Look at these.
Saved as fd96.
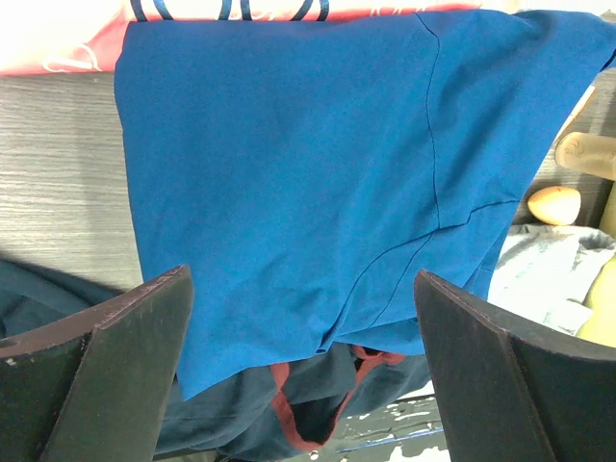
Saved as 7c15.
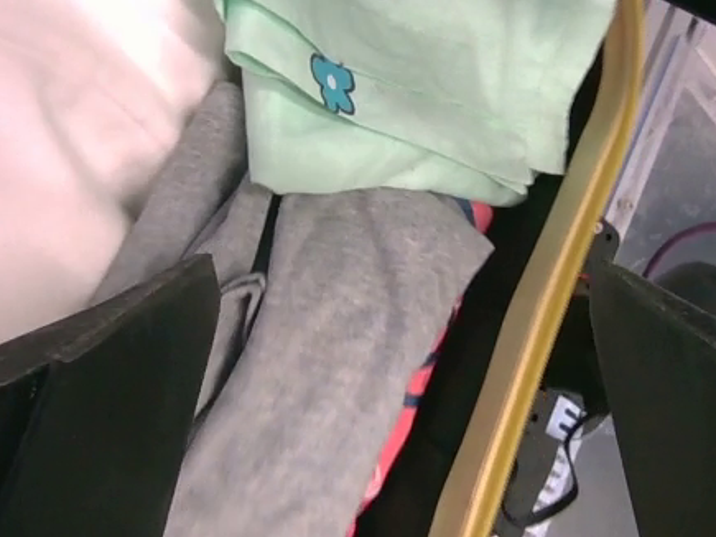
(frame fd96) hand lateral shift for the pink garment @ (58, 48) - Left by 14.9 cm.
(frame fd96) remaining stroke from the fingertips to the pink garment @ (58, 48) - 14.5 cm.
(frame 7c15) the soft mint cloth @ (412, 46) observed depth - 26.0 cm.
